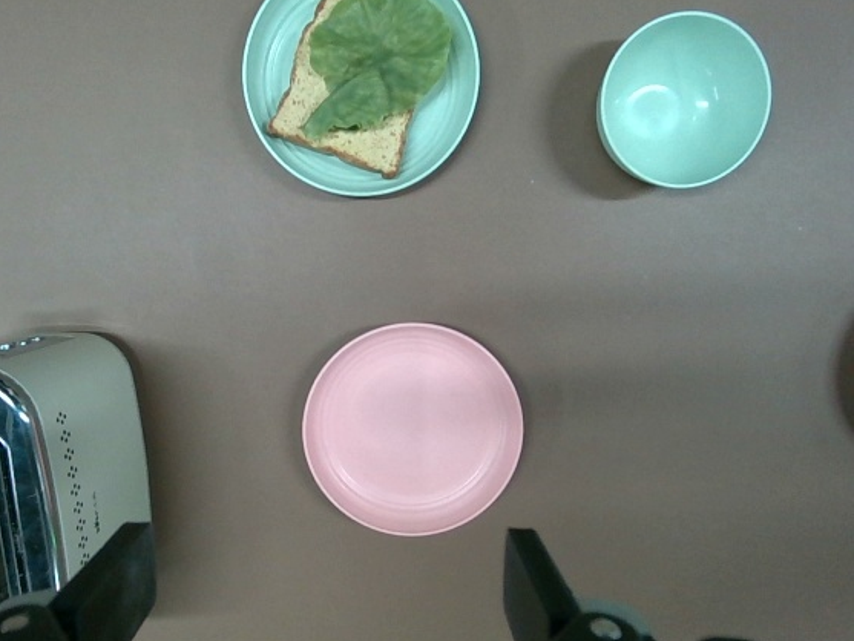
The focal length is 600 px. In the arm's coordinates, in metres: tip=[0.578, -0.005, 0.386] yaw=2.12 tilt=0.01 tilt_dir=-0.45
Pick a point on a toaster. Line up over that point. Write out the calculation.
Toaster: at (3, 476)
Going straight down, the gripper lands at: (362, 364)
Error right in the picture ≈ -0.231 m
Error up in the picture ≈ -0.045 m
Picture right, in the arm's axes = (cos(yaw), sin(yaw)) = (cos(2.12), sin(2.12)) = (-0.522, 0.853)
Picture up, in the arm's axes = (-sin(yaw), cos(yaw)) = (-0.853, -0.522)
Move = error right × picture right + error up × picture up = -0.231 × (-0.522, 0.853) + (-0.045) × (-0.853, -0.522) = (0.159, -0.174) m
New position = tip + move = (0.578, -0.005) + (0.159, -0.174) = (0.737, -0.179) m
Length of the move = √(0.159² + (-0.174)²) = 0.236 m
Lined up already (within 0.02 m)? 0.236 ≥ 0.02, so no
